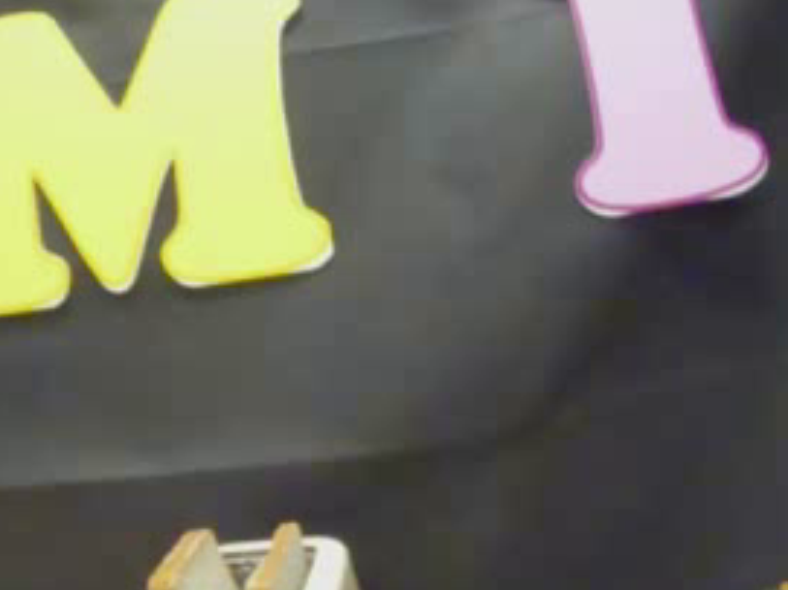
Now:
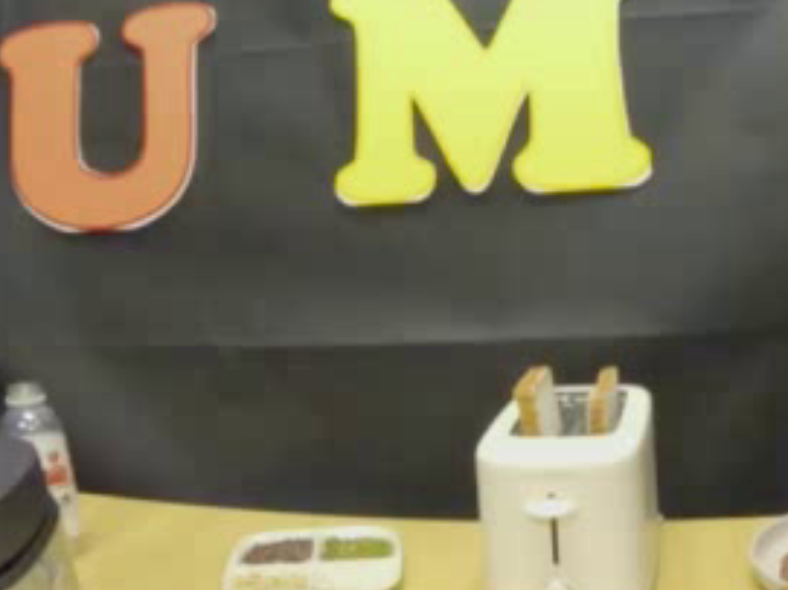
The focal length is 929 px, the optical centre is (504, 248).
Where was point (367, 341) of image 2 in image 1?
[18, 483]
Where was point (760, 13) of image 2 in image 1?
[459, 33]
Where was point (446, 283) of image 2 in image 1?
[104, 406]
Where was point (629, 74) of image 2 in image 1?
[297, 124]
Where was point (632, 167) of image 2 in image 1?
[308, 244]
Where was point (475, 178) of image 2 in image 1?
[117, 274]
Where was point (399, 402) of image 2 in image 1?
[69, 557]
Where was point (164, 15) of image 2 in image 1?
out of view
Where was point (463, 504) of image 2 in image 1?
out of view
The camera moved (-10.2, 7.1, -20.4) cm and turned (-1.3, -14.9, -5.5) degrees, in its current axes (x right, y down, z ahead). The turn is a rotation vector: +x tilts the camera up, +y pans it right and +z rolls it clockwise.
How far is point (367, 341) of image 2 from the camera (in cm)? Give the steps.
Match in image 1: (18, 483)
Lens distortion: too large to triangulate
Depth ≈ 103.8 cm
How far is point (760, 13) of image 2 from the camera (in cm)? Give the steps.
Match in image 1: (459, 33)
Lens distortion: too large to triangulate
Depth ≈ 98.1 cm
